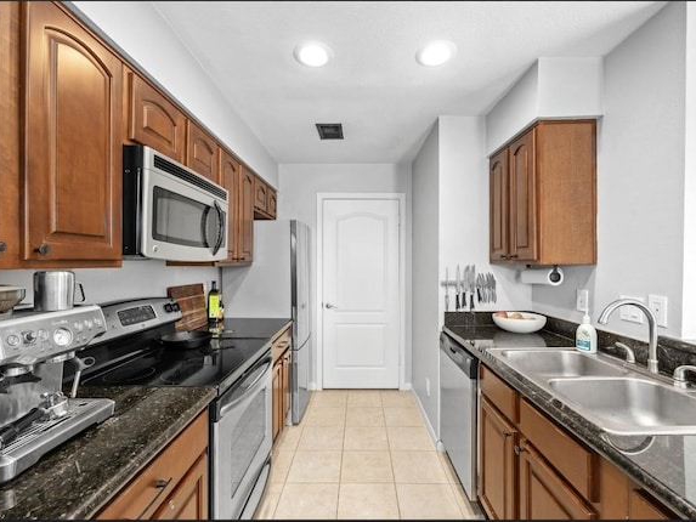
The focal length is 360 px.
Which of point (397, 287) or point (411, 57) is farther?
point (397, 287)

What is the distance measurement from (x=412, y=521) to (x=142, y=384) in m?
1.21

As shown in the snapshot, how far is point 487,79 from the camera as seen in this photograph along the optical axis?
738 millimetres

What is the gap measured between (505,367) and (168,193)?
1410 mm

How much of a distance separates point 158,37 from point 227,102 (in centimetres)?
56

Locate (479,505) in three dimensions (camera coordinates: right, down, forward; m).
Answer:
(0.60, 1.12, 1.64)

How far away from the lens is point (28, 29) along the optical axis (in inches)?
23.0

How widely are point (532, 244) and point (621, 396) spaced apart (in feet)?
2.58

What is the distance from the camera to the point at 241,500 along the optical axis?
1.44 meters

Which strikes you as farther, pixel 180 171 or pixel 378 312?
pixel 378 312

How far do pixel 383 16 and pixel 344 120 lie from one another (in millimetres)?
1195

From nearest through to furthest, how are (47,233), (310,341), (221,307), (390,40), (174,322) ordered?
(390,40)
(47,233)
(174,322)
(221,307)
(310,341)

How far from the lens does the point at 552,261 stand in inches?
67.1

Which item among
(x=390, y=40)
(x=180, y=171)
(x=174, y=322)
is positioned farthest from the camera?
(x=174, y=322)

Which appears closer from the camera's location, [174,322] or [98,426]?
[98,426]

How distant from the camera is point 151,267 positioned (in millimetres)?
1978

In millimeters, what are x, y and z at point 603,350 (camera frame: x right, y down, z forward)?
(1101, 384, 1532)

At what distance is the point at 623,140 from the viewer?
3.40ft

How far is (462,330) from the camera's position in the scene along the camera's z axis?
2219mm

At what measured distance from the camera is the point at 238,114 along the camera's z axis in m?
1.37

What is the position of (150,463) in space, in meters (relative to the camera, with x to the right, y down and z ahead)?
(-0.47, 0.48, 0.87)

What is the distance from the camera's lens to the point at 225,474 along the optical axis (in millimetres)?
1304

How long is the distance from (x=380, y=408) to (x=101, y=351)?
222cm
